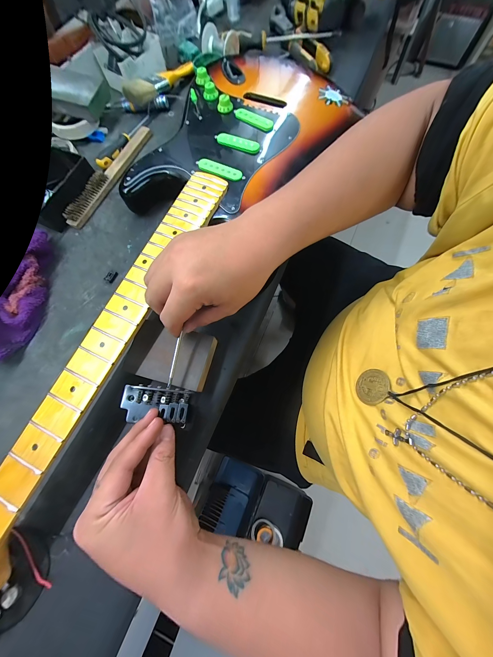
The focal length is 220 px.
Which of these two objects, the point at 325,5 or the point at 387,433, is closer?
the point at 387,433

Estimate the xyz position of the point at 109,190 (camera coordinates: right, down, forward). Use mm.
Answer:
(-243, -244, 390)

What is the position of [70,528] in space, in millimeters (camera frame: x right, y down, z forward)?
(-197, 224, 246)

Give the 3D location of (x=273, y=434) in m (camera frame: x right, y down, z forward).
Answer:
(0.063, 0.248, 0.517)

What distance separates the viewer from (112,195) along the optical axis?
387mm

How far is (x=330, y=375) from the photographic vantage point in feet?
1.065

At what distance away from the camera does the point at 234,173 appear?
31.9 cm

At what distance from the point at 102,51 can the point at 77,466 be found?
72.5 centimetres

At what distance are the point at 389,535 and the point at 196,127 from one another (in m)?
0.585

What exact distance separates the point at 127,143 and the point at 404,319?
537 millimetres

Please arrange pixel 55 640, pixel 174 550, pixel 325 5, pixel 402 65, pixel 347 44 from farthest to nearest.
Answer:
pixel 402 65 > pixel 347 44 > pixel 325 5 > pixel 55 640 > pixel 174 550

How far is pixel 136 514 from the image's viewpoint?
179 mm

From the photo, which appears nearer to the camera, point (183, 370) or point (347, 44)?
point (183, 370)

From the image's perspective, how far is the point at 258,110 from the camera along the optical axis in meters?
0.361

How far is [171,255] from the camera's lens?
19.7cm

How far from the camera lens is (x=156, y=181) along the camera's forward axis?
329 mm

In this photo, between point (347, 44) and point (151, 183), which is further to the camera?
point (347, 44)

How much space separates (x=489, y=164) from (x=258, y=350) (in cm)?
89.4

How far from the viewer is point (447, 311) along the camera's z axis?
8.20 inches

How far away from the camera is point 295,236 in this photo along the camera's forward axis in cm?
22.7

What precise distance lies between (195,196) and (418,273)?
30.3 centimetres

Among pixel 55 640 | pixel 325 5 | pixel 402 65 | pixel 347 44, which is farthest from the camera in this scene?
pixel 402 65

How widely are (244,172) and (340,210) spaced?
161mm
